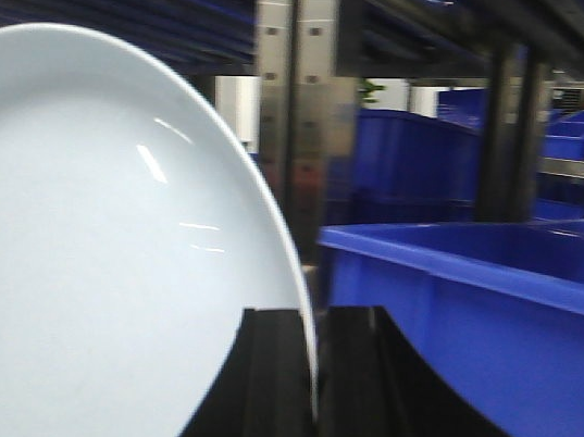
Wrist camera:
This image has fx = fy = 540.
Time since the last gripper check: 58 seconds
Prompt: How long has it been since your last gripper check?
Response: It has been 58 seconds since my last gripper check.

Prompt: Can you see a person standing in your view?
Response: No, there is no person in view.

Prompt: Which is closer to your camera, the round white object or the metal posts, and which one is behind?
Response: The round white object is in front, and the metal posts are behind it.

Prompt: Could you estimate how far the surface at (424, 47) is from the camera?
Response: ~1.111 metres

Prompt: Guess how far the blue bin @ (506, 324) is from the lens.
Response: ~0.363 metres

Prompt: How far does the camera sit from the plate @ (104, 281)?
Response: ~0.168 metres

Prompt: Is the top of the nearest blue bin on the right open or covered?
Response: Open at the top

